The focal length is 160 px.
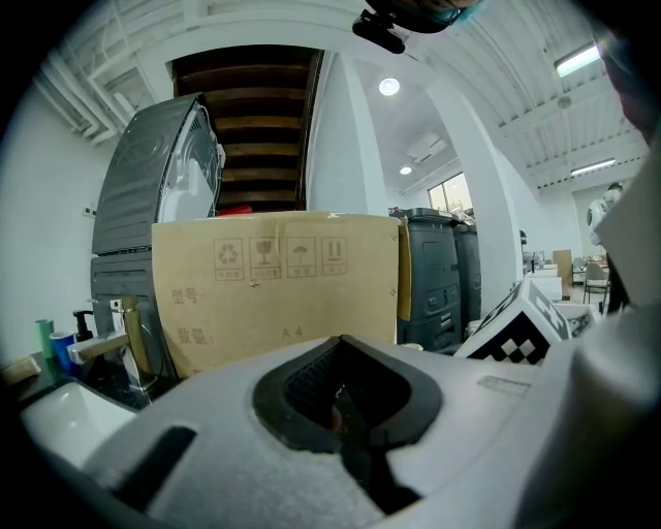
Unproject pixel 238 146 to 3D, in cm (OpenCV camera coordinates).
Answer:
(-95.0, -113.6, 116.9)

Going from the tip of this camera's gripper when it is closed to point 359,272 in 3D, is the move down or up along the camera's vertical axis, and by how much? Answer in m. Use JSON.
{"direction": "up", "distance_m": 0.034}

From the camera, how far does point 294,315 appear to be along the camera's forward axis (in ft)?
0.86

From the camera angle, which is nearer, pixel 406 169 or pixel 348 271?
pixel 348 271

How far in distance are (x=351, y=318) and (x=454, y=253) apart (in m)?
0.92

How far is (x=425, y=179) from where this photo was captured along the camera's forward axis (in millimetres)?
5042

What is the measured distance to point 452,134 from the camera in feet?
2.63

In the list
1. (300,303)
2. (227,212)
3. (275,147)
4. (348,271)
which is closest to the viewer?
(300,303)

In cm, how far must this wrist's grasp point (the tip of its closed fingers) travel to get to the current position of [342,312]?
18.9

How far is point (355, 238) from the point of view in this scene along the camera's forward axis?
11.55 inches

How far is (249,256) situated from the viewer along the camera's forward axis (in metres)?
0.23

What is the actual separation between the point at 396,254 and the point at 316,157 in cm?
149.4

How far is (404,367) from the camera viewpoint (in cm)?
6.3

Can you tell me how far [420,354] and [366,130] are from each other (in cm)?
83.3

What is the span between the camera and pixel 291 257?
256mm

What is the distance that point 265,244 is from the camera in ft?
0.79

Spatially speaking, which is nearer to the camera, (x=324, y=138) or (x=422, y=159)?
(x=324, y=138)

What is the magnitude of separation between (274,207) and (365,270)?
6.185ft

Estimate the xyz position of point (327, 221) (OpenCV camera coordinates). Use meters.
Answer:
(-0.013, -0.073, 0.273)

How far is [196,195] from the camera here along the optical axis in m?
0.57

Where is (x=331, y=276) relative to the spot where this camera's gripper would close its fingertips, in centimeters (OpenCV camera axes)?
(-1.6, -2.8, 17.1)

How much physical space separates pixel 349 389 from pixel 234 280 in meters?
0.23

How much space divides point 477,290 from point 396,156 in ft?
17.84

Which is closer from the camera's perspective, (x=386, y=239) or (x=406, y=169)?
(x=386, y=239)

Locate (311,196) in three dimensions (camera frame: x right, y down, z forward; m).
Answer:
(-0.279, -0.761, 1.717)

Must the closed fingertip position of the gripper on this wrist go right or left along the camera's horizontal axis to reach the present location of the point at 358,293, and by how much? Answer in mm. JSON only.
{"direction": "right", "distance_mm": 38}

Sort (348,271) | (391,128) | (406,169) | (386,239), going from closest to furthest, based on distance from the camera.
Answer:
(348,271)
(386,239)
(391,128)
(406,169)
